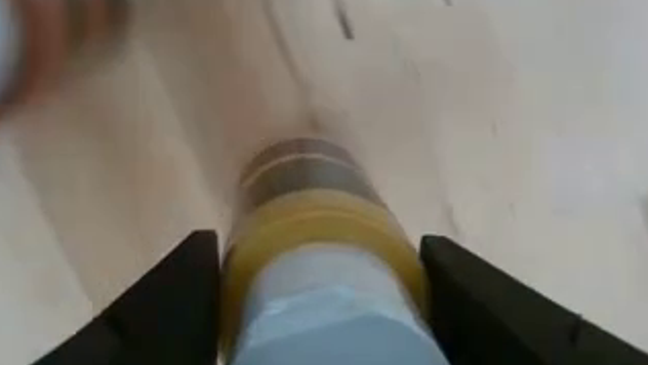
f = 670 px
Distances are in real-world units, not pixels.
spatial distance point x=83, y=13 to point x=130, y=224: 78 mm
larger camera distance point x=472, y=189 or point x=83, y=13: point x=472, y=189
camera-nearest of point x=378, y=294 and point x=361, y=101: point x=378, y=294
